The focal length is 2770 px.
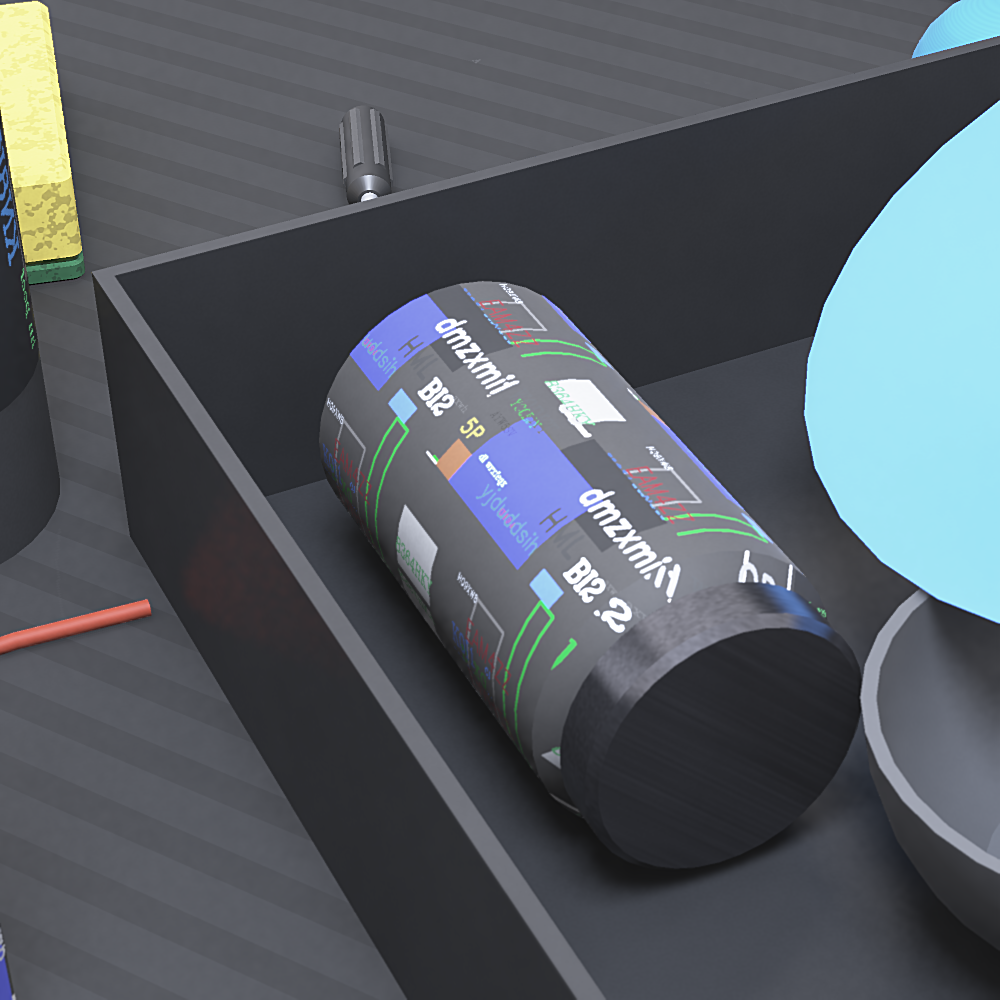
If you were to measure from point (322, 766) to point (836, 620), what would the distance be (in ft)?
0.451

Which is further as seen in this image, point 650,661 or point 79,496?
point 79,496

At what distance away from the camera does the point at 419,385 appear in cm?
60.3

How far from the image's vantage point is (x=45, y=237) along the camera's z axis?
0.759 meters

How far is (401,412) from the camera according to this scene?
60.2cm

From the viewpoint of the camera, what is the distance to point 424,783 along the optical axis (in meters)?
0.489

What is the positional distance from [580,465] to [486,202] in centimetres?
11.3

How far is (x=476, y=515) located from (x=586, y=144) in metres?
0.132

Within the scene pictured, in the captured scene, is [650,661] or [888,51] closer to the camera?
[650,661]

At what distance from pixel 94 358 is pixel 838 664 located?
0.879 feet

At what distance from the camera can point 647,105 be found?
2.750 feet

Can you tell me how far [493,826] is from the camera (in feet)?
1.902

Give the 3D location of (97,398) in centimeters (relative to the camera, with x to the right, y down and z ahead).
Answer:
(-10.5, -2.6, 72.1)

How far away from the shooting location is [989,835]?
0.564 m

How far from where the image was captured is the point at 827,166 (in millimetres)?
698

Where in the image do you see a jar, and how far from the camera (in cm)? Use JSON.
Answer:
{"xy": [590, 577], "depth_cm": 54.4}

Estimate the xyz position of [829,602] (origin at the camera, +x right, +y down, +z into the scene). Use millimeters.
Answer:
(76, 24, 636)

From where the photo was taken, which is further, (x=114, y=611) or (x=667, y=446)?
(x=114, y=611)
